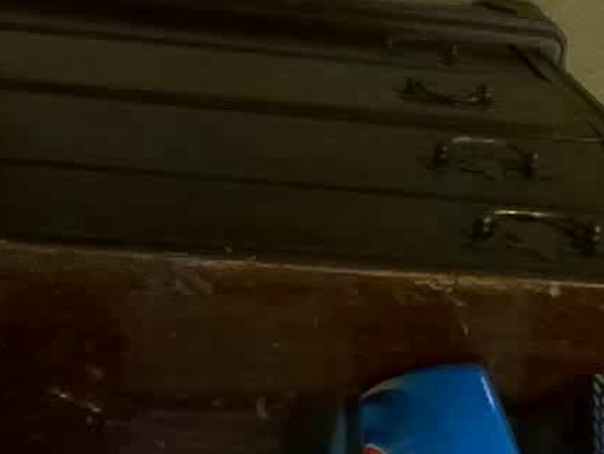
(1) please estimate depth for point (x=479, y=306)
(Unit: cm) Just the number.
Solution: 48.9
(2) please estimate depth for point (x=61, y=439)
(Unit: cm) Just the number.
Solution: 51.2
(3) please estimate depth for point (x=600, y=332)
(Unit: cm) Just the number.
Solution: 49.6
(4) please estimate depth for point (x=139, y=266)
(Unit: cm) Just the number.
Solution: 48.2
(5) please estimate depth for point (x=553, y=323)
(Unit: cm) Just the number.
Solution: 49.4
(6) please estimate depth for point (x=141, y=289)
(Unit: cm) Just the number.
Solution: 48.3
